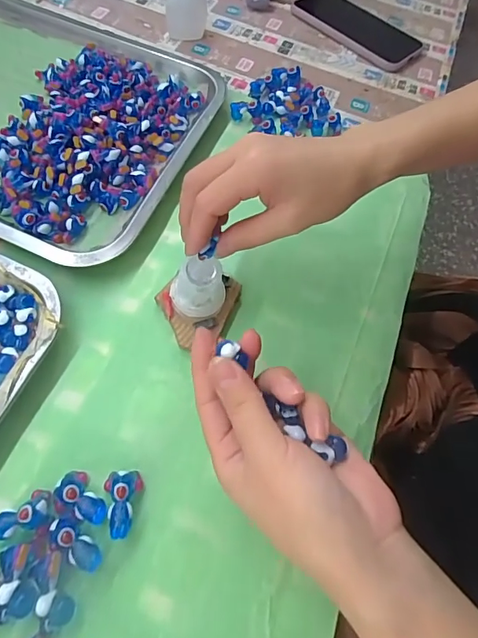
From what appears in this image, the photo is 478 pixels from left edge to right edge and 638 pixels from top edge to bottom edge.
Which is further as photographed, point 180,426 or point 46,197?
point 46,197

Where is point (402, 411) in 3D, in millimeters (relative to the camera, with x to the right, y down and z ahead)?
(126, 65, 381)

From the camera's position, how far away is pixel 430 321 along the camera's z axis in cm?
45.3

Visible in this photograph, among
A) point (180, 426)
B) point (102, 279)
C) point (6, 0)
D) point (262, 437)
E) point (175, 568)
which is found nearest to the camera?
point (262, 437)

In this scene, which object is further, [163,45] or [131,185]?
[163,45]

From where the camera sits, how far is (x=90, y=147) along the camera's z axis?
1.145 feet

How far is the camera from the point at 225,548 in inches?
11.06

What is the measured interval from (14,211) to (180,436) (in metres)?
0.208

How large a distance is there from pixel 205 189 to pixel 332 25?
40.0cm

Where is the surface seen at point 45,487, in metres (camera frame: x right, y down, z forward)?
(-0.112, 0.091, 0.275)

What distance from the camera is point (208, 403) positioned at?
0.826 ft

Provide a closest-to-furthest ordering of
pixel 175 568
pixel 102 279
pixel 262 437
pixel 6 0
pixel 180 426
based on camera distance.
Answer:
1. pixel 262 437
2. pixel 175 568
3. pixel 180 426
4. pixel 102 279
5. pixel 6 0

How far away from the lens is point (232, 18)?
49.2 cm

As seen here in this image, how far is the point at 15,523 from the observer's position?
0.833 feet

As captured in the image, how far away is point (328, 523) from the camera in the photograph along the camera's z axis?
0.689 feet

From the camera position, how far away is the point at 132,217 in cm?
34.5

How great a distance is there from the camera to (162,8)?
1.597 feet

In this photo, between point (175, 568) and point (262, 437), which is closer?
point (262, 437)

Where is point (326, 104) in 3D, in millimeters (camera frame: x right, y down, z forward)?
(89, -220, 421)

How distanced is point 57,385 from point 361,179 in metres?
0.232

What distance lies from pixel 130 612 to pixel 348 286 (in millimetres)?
242

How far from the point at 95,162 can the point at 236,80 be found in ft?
0.660

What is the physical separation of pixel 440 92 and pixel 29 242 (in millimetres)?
472
